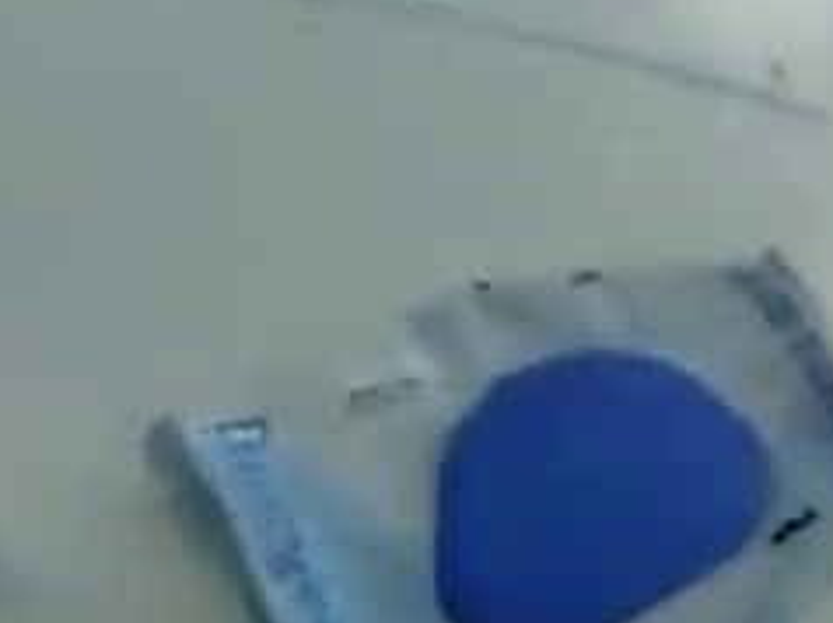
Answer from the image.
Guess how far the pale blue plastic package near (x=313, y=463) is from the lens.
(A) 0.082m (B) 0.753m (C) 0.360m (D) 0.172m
(D) 0.172m
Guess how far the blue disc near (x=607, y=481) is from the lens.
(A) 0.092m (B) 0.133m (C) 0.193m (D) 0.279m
(C) 0.193m
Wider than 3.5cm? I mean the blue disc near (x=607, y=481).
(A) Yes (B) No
(A) Yes
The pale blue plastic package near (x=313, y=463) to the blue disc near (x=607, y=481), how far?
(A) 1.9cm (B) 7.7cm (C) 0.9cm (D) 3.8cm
(B) 7.7cm
